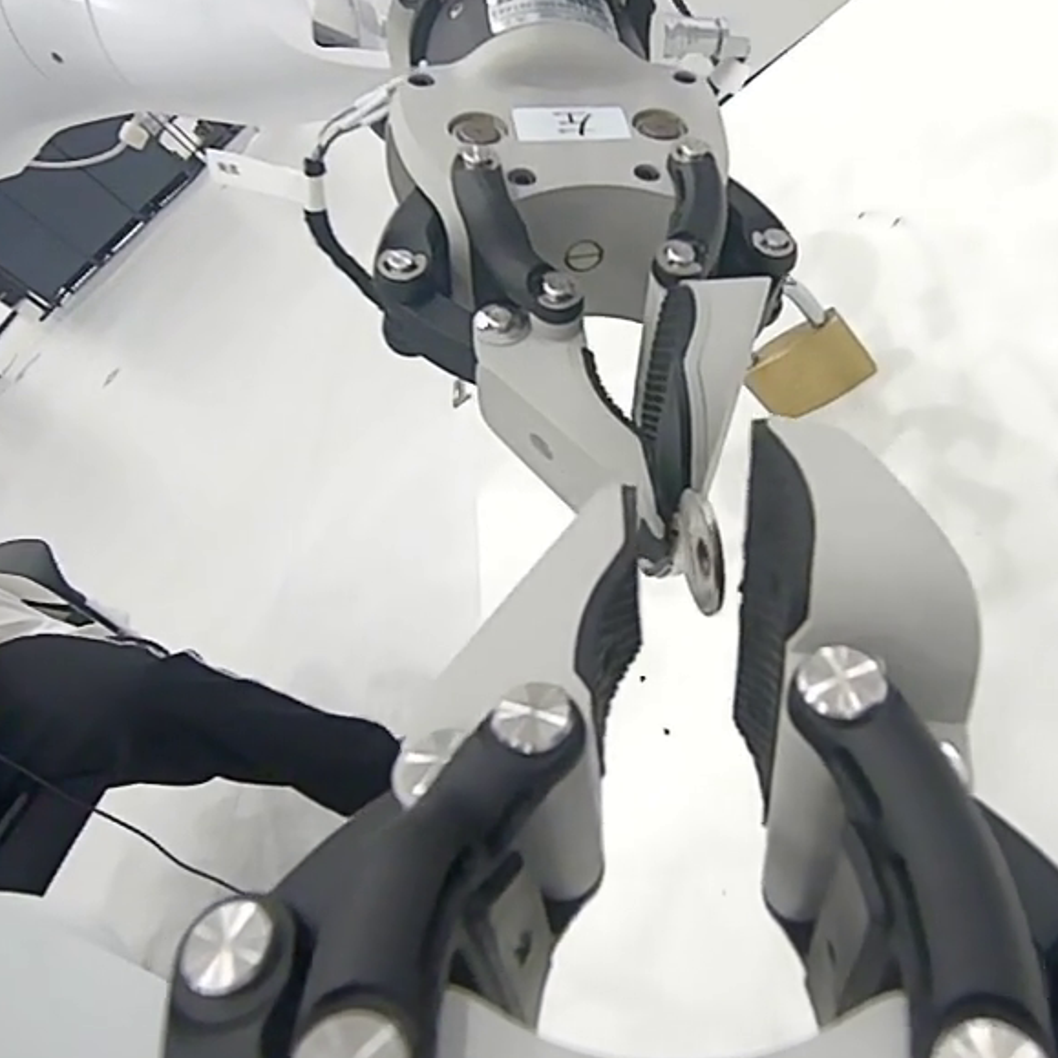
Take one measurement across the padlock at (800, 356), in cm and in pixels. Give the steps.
Physical size ≈ 4.4 cm
Opposite edges: (759, 399), (841, 316)
Size in the image = √((841 − 759)² + (399 − 316)²) = 117 px
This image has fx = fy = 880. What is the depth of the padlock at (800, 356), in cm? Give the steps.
Depth = focal length × physical size / size in the image = 880 × 4.4 / 117 = 33.1 cm
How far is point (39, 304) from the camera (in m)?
5.19
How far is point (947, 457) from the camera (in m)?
0.29
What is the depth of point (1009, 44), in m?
0.40
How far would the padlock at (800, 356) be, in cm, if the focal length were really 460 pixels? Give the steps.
Depth = focal length × physical size / size in the image = 460 × 4.4 / 117 = 17.3 cm
